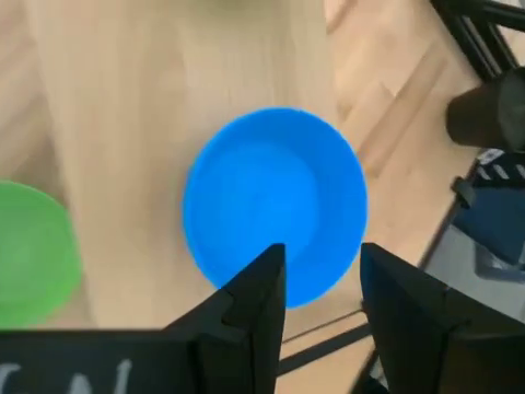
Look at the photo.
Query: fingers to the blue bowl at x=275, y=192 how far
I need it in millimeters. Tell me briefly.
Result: Estimated at 141 millimeters.
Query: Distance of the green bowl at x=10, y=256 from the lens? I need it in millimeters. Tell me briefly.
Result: Maybe 302 millimeters.
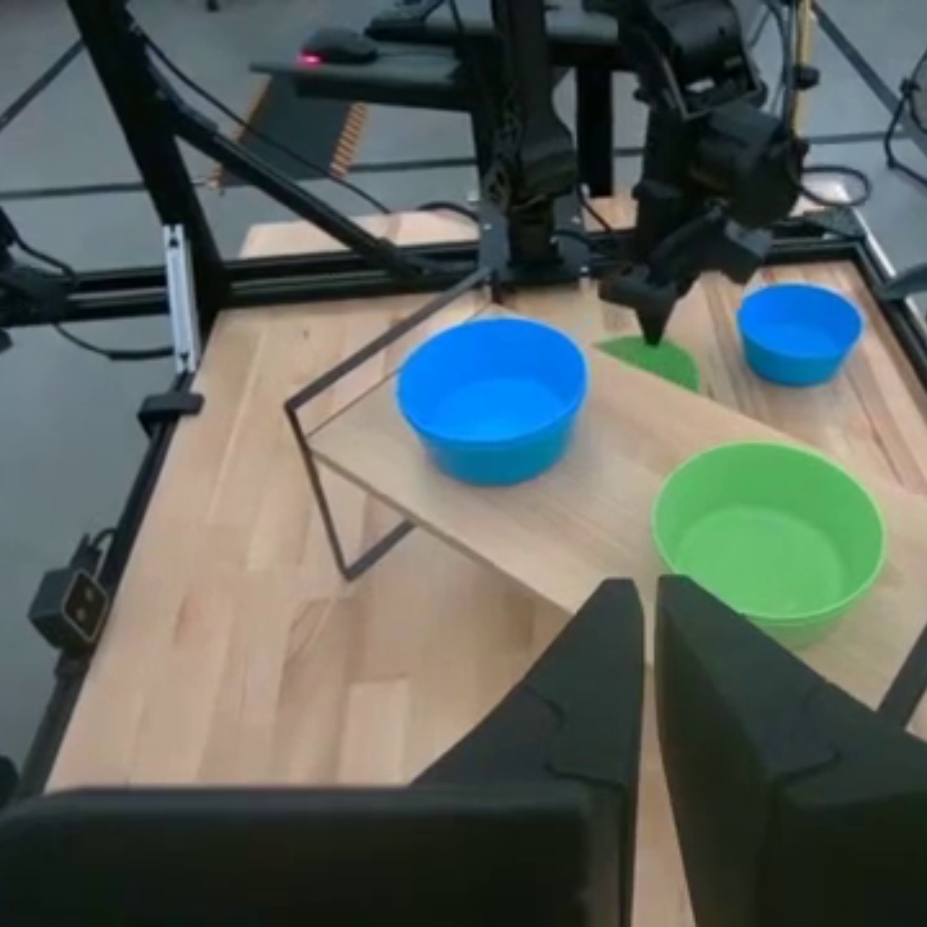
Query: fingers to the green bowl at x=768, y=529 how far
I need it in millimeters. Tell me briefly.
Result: Estimated at 380 millimeters.
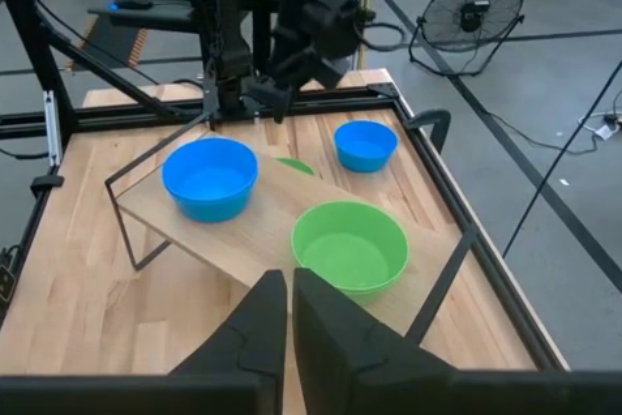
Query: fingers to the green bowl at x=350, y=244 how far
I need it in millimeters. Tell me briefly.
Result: Estimated at 380 millimeters.
